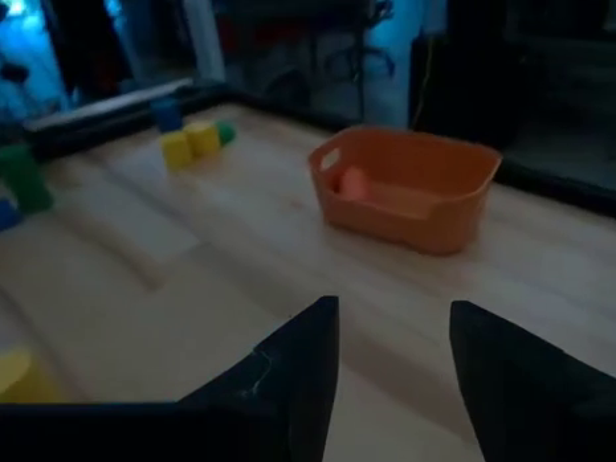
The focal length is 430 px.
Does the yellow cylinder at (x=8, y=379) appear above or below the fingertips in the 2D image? The yellow cylinder at (x=8, y=379) appears below the fingertips in the 2D image.
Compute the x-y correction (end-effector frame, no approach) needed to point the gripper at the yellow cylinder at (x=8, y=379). Shift it 6.7in left and 2.8in down.
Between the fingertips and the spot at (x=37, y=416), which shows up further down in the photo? In the photo, the spot at (x=37, y=416) appears further down.
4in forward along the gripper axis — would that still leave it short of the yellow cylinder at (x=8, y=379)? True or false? False.
